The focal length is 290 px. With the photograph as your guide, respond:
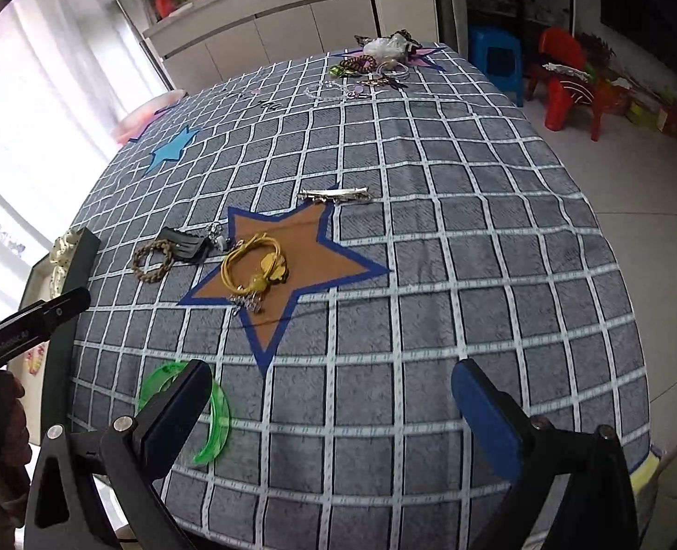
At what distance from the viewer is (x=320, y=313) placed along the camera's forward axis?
0.601 ft

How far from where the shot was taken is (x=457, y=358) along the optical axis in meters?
0.15

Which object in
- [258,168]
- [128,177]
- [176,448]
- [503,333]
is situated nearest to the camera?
[176,448]

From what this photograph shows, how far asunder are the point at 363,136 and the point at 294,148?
75 mm

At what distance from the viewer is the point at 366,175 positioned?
0.24 metres

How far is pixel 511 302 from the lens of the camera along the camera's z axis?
0.525 feet

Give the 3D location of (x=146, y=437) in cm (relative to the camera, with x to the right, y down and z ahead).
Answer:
(-5.3, 4.5, 5.6)

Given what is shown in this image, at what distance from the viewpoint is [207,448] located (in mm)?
144

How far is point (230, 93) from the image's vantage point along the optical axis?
447 mm

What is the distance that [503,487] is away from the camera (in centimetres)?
10.7

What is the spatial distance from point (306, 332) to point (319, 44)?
1532 mm

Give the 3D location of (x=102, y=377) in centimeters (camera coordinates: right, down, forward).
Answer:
(-22.3, 9.7, 18.8)

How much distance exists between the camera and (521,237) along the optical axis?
0.18 meters

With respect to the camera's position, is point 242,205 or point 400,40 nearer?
point 242,205

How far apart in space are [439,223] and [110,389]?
31.4 cm

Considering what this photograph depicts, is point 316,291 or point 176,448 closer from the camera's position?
point 176,448

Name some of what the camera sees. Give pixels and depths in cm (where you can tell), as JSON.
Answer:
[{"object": "silver barrette", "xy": [335, 193], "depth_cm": 23.0}, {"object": "green bangle", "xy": [199, 414]}, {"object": "braided brown band", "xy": [152, 261]}, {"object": "black clip", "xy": [187, 245], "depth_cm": 23.5}]

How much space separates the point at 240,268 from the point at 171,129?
436mm
